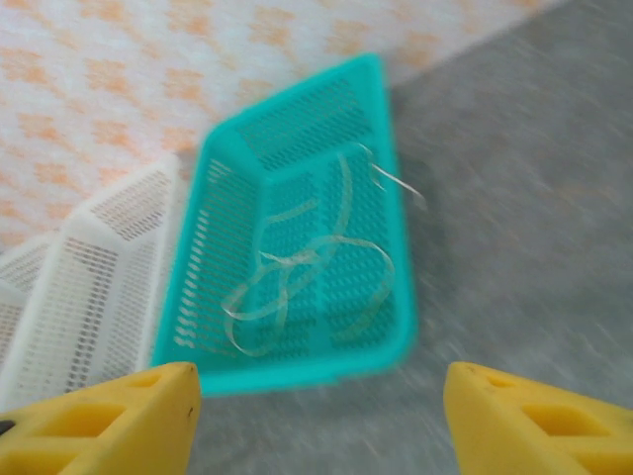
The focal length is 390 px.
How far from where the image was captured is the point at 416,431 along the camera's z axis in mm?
322

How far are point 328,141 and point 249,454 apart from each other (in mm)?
382

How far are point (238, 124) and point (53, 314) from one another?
38.5 cm

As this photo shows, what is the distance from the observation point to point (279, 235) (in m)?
0.510

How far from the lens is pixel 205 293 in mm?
434

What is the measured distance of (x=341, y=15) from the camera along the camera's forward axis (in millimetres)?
463

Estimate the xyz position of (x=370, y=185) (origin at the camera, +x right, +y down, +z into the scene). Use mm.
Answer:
(61, -59, 472)

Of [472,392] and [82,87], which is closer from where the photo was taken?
[472,392]

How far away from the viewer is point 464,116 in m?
0.455

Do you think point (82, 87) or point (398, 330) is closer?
point (398, 330)

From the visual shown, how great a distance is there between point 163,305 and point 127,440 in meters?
0.363

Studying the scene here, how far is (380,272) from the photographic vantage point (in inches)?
16.05

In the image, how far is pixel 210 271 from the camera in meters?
0.450

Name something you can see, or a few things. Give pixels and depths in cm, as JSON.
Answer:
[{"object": "teal basket", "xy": [298, 371], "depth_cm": 28.5}]

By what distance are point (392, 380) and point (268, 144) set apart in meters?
0.346

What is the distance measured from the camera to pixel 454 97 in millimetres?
478

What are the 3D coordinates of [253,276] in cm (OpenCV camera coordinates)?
(-8.5, 5.4, 49.1)

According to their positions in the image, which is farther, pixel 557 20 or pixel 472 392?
pixel 557 20
